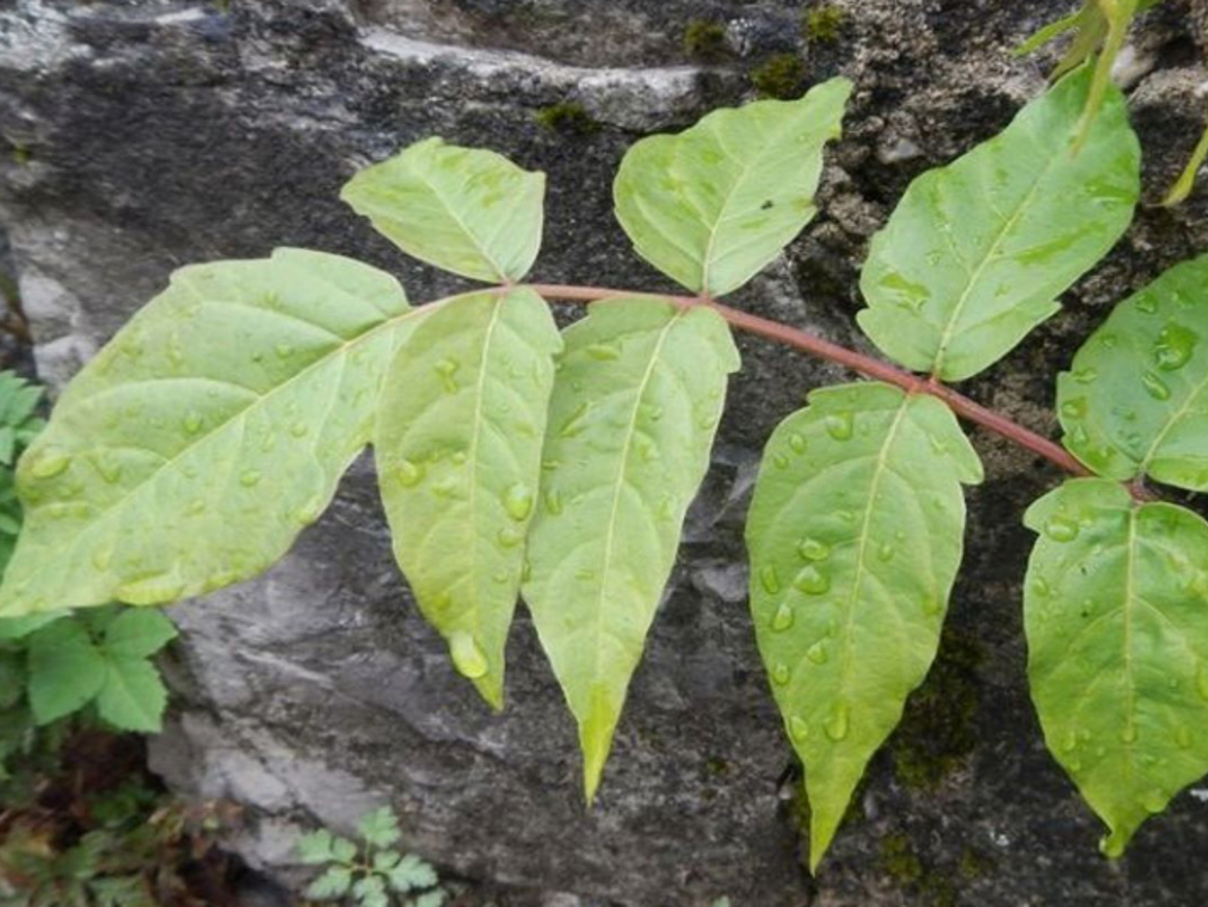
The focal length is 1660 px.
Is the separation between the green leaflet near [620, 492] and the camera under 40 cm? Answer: Yes
